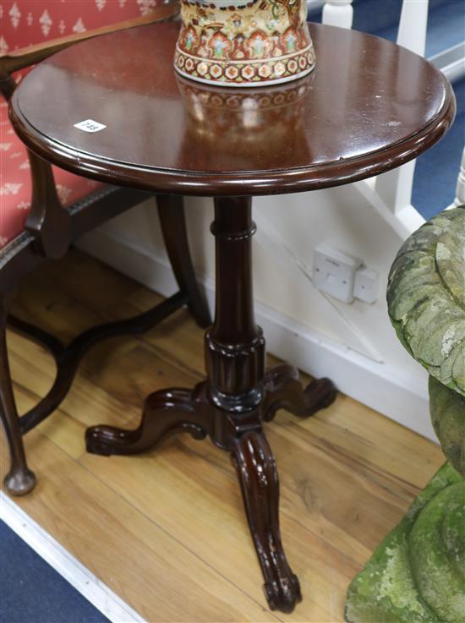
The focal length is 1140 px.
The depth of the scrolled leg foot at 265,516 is 1.82 meters.
